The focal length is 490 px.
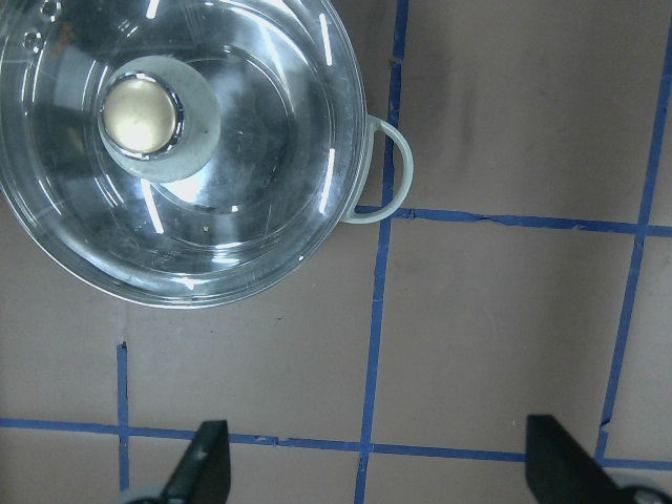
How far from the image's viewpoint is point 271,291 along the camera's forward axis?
470 millimetres

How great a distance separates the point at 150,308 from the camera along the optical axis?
474 millimetres

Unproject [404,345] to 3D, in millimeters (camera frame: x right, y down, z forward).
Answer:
(65, 92, 477)

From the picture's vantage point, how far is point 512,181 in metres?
0.447

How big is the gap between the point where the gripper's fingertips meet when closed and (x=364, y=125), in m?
0.207

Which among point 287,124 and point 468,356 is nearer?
point 287,124

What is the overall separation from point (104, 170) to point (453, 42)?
0.307 m

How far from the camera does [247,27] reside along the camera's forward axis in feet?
1.194

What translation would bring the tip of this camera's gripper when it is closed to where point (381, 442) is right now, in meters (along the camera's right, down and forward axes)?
(0.032, 0.136, 0.335)

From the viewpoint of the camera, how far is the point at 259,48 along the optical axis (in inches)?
14.61

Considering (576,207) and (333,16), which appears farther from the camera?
(576,207)

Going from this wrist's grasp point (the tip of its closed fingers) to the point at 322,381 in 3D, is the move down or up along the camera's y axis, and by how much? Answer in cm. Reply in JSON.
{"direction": "down", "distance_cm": 7.1}

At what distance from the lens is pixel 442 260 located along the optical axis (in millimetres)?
462

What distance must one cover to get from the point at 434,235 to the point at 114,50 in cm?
30.4

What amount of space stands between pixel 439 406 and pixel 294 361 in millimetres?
151

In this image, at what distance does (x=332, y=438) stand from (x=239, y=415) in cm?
9.6

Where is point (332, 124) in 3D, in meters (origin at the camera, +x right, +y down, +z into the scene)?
(-0.004, -0.087, 0.334)

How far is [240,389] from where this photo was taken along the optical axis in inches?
19.20

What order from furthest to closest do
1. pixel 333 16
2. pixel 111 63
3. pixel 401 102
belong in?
pixel 401 102, pixel 111 63, pixel 333 16

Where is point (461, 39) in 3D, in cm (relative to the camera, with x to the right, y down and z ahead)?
(10.7, -18.5, 42.5)

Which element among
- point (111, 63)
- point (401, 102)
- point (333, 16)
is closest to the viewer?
point (333, 16)

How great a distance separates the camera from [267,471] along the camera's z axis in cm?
50.3

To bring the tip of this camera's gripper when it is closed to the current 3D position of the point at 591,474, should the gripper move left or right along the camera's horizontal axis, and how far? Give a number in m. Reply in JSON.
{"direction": "right", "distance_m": 0.046}

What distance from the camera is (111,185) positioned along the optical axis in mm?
366

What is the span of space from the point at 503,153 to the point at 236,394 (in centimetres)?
34.5

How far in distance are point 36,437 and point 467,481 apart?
0.447 meters

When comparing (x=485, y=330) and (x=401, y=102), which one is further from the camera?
(x=485, y=330)
